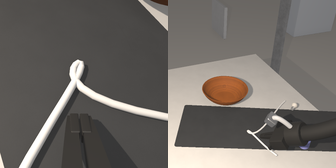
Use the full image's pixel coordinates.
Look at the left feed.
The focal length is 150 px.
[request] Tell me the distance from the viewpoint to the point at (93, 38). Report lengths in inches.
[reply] 5.8 in
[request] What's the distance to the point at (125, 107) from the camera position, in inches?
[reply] 4.5 in
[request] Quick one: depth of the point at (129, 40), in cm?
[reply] 16.1 cm
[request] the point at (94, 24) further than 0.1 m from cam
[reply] yes
